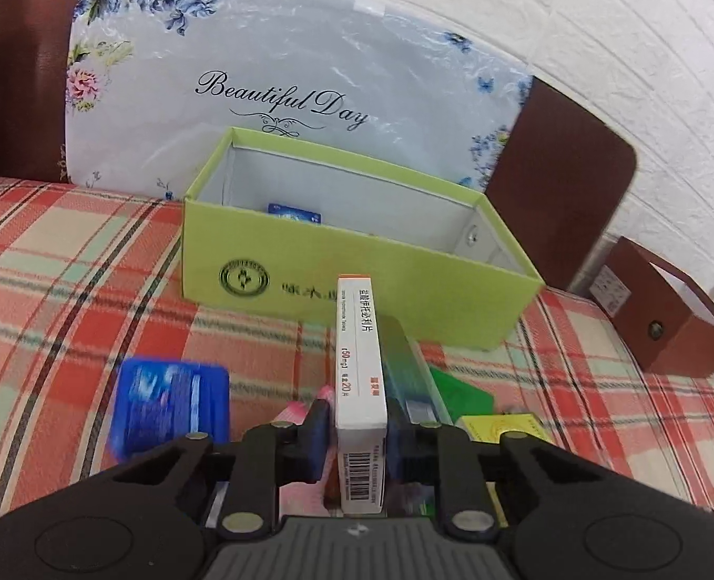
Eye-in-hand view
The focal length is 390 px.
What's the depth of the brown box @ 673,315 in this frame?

388 mm

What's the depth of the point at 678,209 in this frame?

489 mm

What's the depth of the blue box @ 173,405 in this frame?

162 mm

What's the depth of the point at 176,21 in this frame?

281 mm

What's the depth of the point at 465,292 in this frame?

297 mm

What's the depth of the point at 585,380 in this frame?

370 mm

